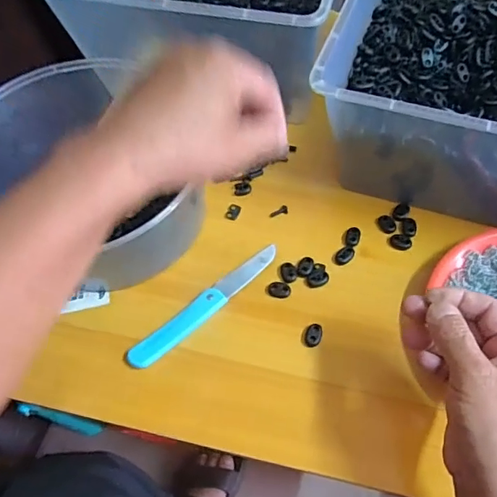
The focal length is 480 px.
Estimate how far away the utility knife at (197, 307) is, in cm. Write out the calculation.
Opposite edges: (129, 365), (276, 251)
Physical size across the line of sight ≈ 17.4 cm
Size in pixels = √((276 − 129)² + (365 − 251)²) = 186 px
Depth = focal length × physical size ÷ size in pixels = 480 × 17.4 ÷ 186 = 44.9 cm
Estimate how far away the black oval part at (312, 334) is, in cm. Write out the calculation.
Opposite edges: (312, 323), (312, 348)
Physical size across the line of sight ≈ 2.3 cm
Size in pixels = 348 − 323 = 25 px
Depth = focal length × physical size ÷ size in pixels = 480 × 2.3 ÷ 25 = 44.2 cm
